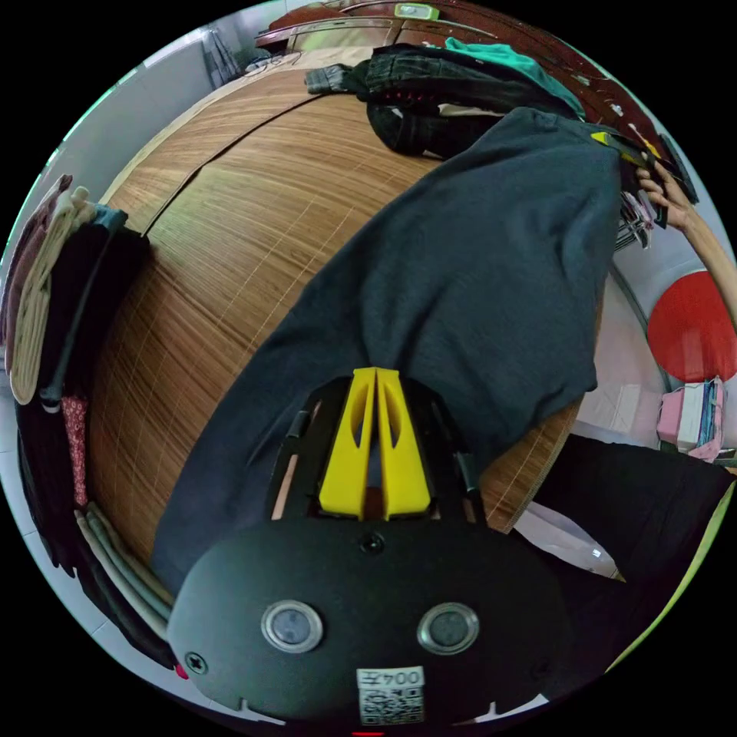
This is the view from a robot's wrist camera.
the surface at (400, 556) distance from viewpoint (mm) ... 43
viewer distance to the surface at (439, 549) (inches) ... 1.8
